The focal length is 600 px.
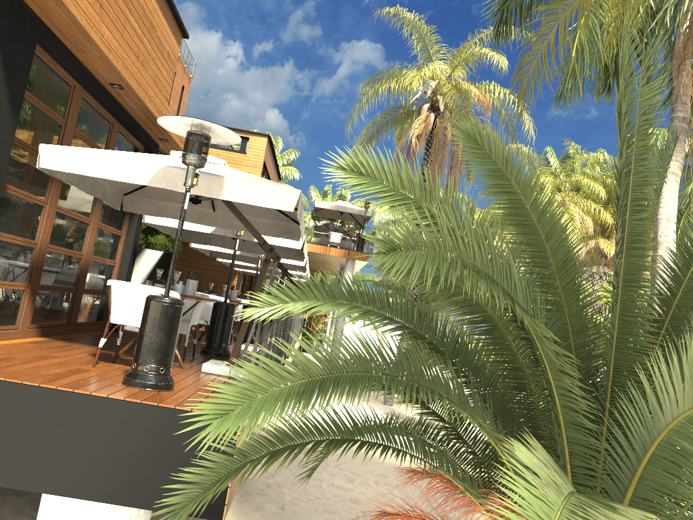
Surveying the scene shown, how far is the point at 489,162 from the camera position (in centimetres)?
478

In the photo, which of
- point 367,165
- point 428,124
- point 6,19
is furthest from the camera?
point 428,124

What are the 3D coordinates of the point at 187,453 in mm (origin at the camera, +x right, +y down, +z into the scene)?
(-1099, 1422, 4155)

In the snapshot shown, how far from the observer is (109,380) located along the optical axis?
475 cm

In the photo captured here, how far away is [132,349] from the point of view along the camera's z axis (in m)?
7.12

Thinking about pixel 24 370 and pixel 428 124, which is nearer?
pixel 24 370

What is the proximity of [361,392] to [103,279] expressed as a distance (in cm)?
662

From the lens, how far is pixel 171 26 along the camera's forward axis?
29.8 feet

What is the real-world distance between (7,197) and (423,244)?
4684mm

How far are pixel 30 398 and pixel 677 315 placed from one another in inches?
169

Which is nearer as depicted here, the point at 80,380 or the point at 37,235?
the point at 80,380

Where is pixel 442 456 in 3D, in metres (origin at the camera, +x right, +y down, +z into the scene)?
(0.61, 1.33, 3.85)

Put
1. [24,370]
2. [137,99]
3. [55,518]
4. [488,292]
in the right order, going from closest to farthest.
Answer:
[488,292], [55,518], [24,370], [137,99]

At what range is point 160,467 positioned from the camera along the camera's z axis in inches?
163

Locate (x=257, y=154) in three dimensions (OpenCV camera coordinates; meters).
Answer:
(-3.39, -3.60, 22.88)

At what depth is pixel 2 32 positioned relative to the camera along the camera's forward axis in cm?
486

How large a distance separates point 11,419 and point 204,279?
18425mm

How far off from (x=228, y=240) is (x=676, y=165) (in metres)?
8.13

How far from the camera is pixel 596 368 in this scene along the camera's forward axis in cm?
400

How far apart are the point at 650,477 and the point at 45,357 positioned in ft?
15.8

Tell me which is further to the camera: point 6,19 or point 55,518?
point 6,19

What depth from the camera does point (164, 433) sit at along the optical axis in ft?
13.6

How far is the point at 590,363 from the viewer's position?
404 centimetres
